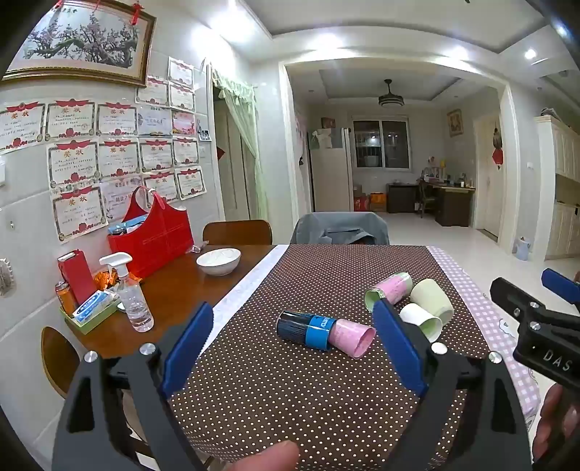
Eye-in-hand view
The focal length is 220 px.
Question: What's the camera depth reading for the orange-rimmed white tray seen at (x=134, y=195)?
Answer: I don't see any orange-rimmed white tray in this image.

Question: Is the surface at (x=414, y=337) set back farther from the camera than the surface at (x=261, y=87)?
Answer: No

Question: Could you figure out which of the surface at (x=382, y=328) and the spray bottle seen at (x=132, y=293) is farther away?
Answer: The spray bottle seen at (x=132, y=293)

